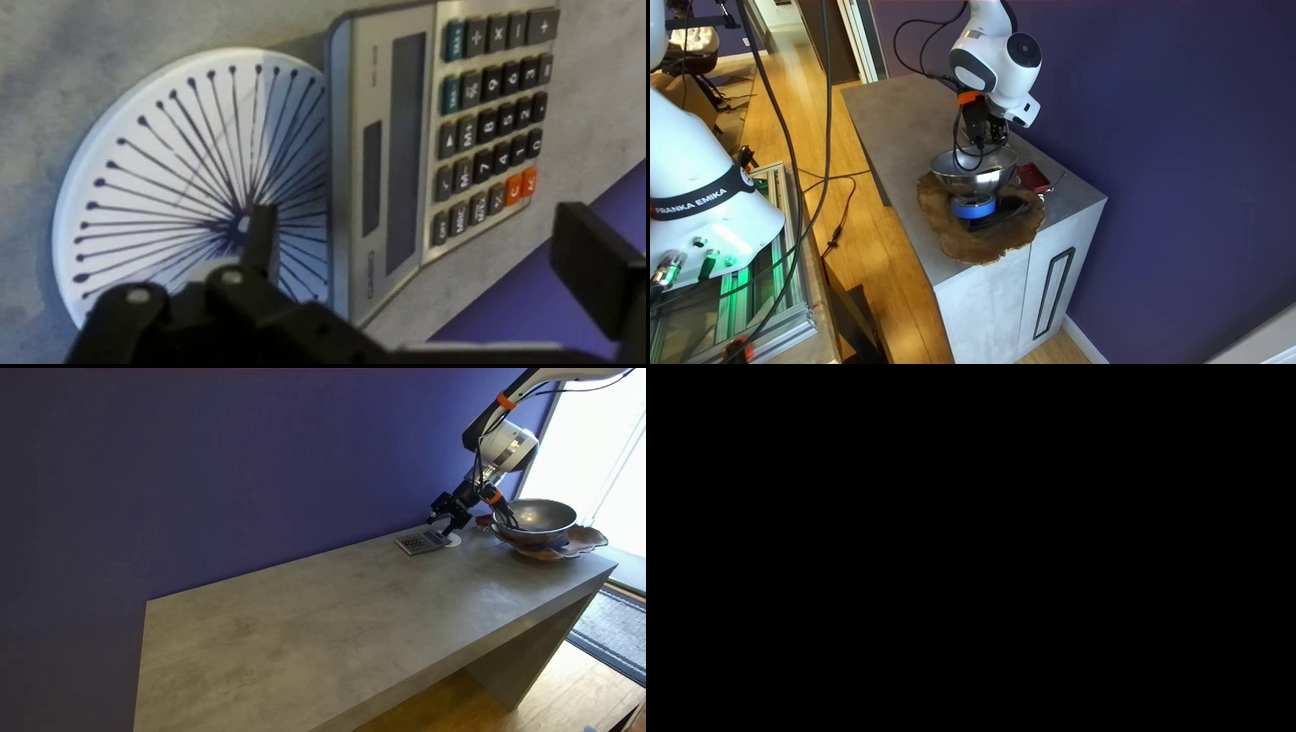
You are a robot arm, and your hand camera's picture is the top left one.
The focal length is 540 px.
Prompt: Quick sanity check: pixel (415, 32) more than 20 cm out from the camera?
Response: No.

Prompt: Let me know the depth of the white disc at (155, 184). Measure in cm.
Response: 14.1 cm.

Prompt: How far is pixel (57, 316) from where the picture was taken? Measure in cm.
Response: 14.3 cm.

